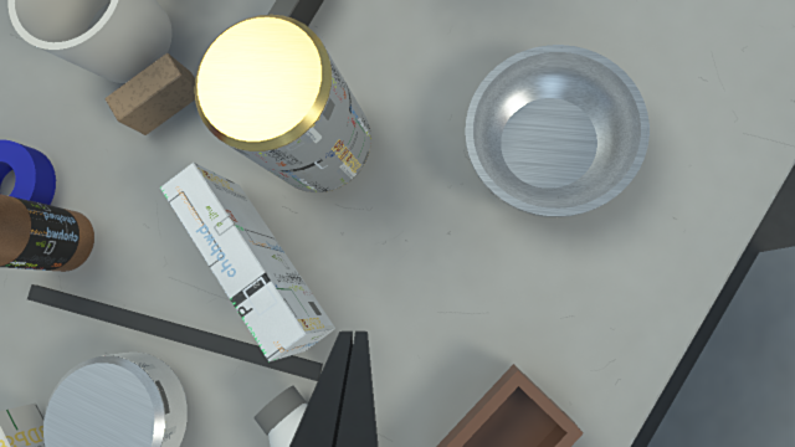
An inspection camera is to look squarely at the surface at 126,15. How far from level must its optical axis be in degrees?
5
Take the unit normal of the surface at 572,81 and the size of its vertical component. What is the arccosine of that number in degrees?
44
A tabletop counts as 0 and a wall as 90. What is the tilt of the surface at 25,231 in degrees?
90
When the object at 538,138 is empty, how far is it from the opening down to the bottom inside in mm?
28
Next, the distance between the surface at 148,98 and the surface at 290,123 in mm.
162
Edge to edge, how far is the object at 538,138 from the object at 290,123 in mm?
66
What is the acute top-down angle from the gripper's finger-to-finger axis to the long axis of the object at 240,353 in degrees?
13
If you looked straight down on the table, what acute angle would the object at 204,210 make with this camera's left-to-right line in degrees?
54
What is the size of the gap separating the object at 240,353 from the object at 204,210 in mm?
5
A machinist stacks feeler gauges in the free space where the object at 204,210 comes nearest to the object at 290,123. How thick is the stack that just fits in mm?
28
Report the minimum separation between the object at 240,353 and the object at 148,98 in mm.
127
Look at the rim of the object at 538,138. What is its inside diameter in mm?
98
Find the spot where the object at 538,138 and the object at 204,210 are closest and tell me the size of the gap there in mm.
133
